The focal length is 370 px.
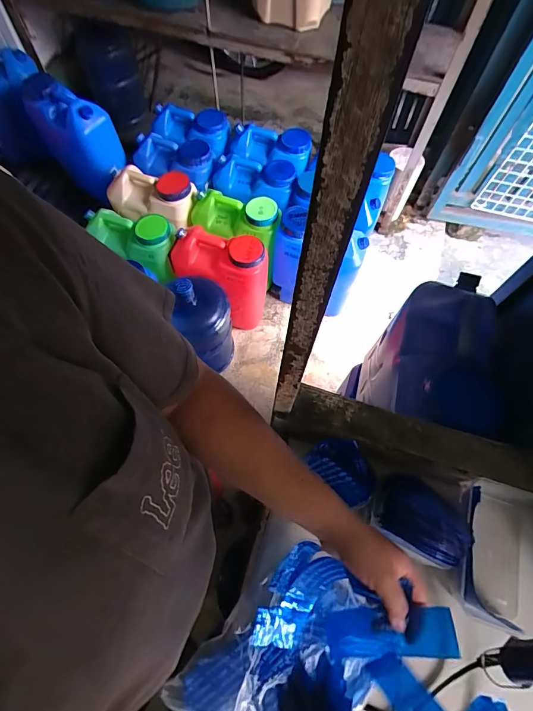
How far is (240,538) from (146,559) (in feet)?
2.946

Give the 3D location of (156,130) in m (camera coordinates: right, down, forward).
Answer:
(-0.460, -0.939, 1.533)

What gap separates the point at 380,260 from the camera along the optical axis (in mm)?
1708

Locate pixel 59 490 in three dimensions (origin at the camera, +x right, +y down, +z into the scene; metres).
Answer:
(-0.112, 0.073, 0.198)

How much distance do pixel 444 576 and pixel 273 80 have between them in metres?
2.442

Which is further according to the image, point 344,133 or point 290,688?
point 290,688

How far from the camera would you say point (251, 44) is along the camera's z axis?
125.2 cm

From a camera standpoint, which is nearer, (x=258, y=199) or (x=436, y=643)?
(x=436, y=643)

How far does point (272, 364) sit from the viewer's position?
1.436 m

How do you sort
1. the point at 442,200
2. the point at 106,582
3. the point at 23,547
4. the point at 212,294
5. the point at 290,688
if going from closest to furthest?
1. the point at 23,547
2. the point at 106,582
3. the point at 290,688
4. the point at 212,294
5. the point at 442,200

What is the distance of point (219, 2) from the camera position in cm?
130.6

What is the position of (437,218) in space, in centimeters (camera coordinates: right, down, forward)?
(83.5, -66.6, 179.3)

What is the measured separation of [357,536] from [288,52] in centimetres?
144.8

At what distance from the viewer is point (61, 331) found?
0.210 metres

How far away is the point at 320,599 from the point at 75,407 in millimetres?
401

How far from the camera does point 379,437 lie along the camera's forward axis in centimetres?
51.3

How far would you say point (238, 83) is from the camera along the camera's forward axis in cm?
214.3

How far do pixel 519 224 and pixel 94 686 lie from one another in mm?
2130

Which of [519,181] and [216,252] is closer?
[216,252]

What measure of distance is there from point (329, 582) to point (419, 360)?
1.268 ft

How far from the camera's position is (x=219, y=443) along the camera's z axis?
0.384 meters

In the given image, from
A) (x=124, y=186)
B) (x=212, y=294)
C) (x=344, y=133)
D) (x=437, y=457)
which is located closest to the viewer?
(x=344, y=133)

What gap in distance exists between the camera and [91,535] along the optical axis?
0.210 meters
